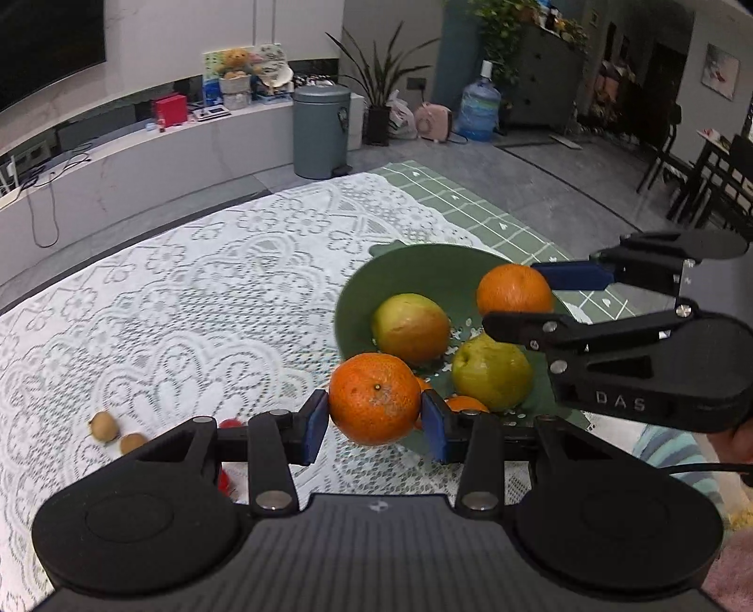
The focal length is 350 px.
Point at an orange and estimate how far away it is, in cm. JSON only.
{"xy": [375, 391], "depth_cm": 13.9}
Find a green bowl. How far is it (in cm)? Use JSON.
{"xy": [445, 273], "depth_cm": 32.1}
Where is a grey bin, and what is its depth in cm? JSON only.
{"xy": [320, 107], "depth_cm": 120.9}
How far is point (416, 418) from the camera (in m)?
0.145
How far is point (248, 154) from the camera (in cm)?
136.9
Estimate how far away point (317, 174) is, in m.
1.446
